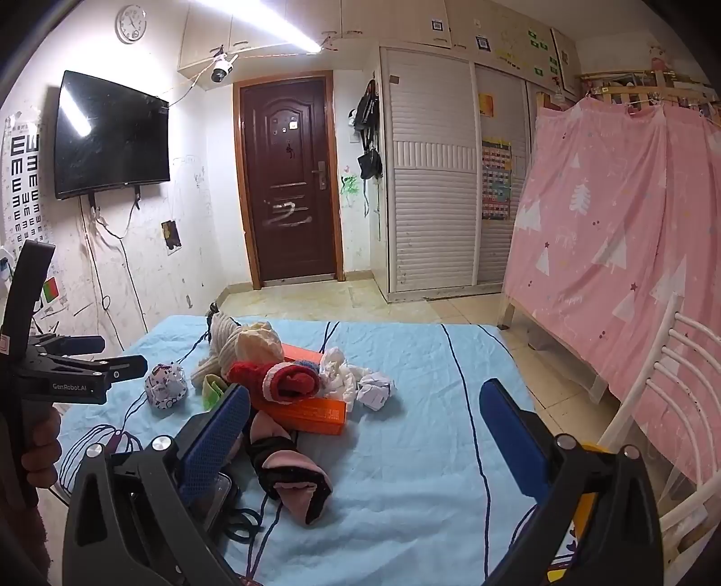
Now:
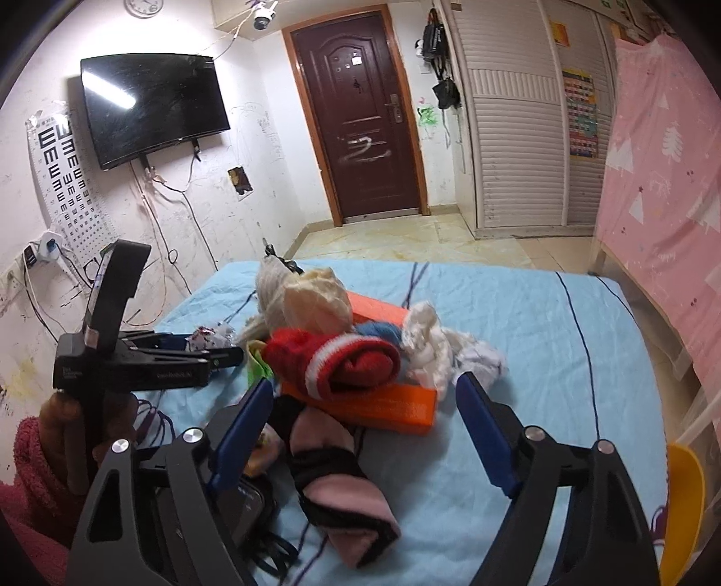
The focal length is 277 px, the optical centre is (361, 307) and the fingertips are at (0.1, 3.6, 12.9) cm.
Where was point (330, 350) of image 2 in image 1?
[277, 369]
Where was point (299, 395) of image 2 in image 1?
[256, 400]
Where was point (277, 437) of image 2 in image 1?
[238, 434]
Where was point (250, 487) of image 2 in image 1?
[220, 474]
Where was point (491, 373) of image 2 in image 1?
[383, 390]
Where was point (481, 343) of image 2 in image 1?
[376, 373]
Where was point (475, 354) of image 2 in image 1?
[371, 379]
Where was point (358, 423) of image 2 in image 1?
[291, 427]
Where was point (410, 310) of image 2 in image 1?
[325, 354]
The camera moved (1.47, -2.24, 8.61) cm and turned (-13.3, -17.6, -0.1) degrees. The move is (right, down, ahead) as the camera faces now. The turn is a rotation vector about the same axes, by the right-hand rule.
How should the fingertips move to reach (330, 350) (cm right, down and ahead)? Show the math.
In image 1: (277, 369)
Lens distortion: too large to triangulate
Depth by eye ~ 13.1 cm
Right of the camera = (x - centre x) * depth / focal length = (330 - 361) * 13.1 / 277 = -1.5 cm
Down from the camera = (y - centre y) * depth / focal length = (350 - 307) * 13.1 / 277 = 2.0 cm
Offset = (right, down, depth) - fingertips = (-1.5, 2.0, 13.1) - (0.1, 3.6, 12.9) = (-1.6, -1.6, 0.2) cm
Is that point where the fingertips would close? maybe
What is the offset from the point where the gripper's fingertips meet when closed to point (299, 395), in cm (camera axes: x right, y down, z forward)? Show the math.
In image 1: (256, 400)
Lens distortion: too large to triangulate
Depth by eye ~ 14.9 cm
Right of the camera ~ -3.5 cm
Down from the camera ~ 5.0 cm
Offset = (right, down, depth) - fingertips = (-3.5, 5.0, 14.9) - (0.1, 3.6, 12.9) = (-3.6, 1.4, 2.0) cm
Is that point where the fingertips would close? no
